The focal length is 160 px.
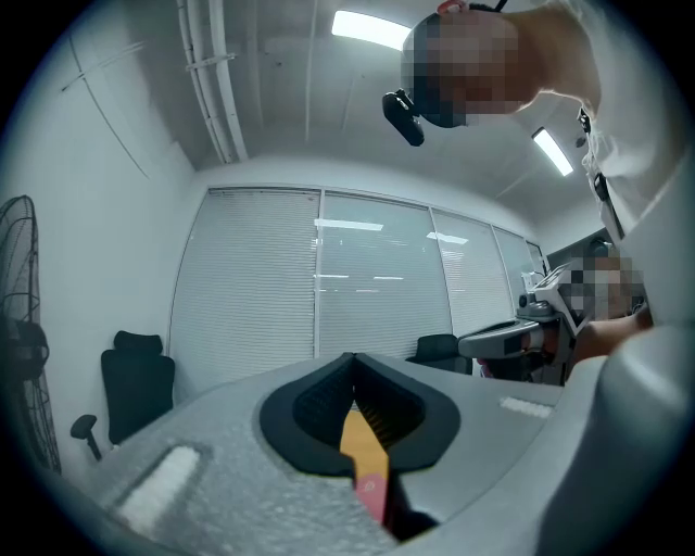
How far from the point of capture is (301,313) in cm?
105.1

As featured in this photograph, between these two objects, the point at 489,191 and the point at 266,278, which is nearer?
the point at 266,278

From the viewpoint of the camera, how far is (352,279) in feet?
3.88

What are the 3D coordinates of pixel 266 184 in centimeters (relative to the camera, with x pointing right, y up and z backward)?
(-72.0, 80.7, -125.9)

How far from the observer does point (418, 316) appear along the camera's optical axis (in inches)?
47.23

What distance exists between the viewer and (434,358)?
3.381ft

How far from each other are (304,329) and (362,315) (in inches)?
15.79

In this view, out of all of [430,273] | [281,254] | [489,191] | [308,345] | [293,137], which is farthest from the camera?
[489,191]

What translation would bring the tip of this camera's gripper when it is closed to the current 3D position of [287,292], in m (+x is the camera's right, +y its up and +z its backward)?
(-0.420, -0.067, -0.962)

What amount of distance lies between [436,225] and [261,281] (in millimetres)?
1665

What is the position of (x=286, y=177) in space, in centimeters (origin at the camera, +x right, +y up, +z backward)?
(-57.3, 90.7, -134.2)

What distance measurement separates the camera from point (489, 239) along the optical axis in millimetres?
1694

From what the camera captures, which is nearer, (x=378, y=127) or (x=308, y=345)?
(x=308, y=345)

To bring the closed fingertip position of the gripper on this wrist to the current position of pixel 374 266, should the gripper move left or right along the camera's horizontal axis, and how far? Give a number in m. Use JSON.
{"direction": "right", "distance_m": 0.193}

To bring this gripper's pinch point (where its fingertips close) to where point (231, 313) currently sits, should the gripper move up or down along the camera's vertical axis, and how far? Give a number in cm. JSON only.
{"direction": "down", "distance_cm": 20.5}

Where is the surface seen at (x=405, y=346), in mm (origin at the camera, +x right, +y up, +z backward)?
(423, -530, -1112)

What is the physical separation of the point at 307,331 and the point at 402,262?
902 millimetres

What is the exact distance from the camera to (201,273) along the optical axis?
978 mm

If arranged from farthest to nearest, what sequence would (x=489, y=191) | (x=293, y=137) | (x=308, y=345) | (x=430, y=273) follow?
(x=489, y=191) > (x=293, y=137) > (x=430, y=273) > (x=308, y=345)

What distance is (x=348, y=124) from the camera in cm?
160.0

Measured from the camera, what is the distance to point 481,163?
1871mm

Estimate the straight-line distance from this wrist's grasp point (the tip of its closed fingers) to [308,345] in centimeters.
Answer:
101.0

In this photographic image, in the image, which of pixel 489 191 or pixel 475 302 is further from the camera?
pixel 489 191

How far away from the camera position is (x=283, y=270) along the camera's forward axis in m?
1.11

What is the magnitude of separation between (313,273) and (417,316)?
0.86 meters

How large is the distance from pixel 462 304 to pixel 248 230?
1934 mm

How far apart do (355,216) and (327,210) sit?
0.24 m
